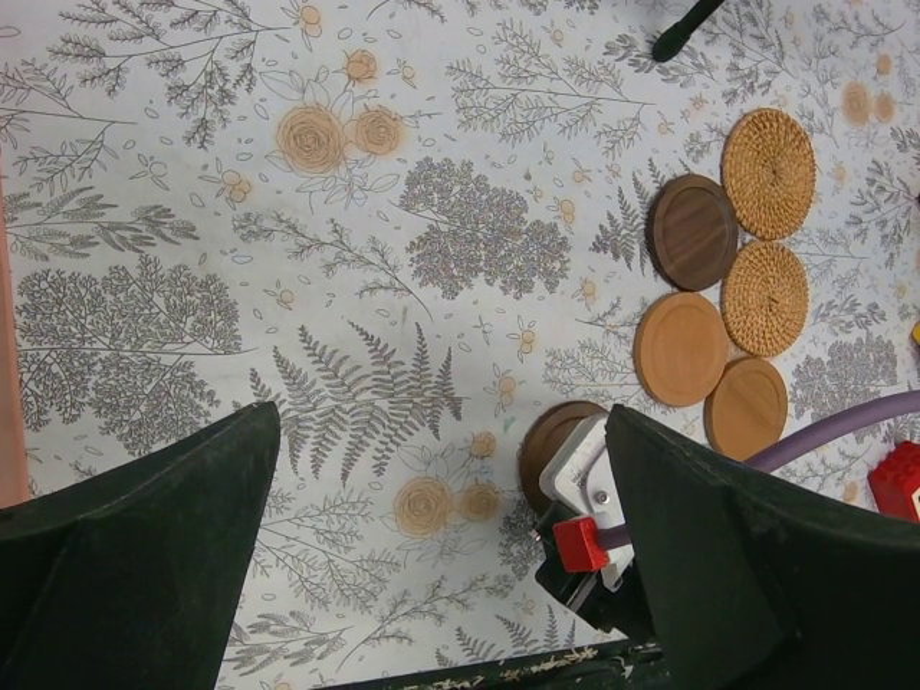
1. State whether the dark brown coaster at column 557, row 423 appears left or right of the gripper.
right
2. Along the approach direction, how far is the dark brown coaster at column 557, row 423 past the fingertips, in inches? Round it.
5 in
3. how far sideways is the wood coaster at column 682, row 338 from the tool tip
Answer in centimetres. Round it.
right by 18 cm
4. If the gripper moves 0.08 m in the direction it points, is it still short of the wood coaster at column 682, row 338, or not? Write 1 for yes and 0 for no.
1
